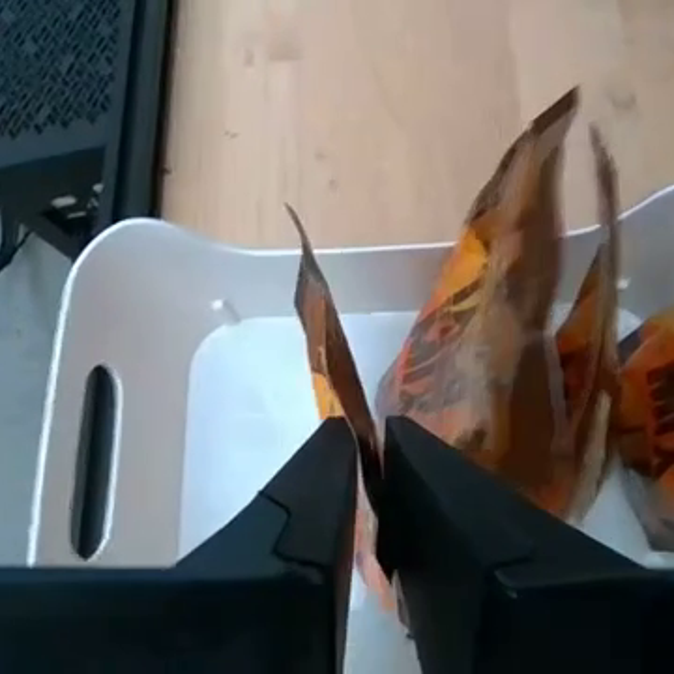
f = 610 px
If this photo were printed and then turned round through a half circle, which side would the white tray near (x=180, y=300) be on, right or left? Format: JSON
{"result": "right"}

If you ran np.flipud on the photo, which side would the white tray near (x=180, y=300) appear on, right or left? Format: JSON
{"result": "left"}

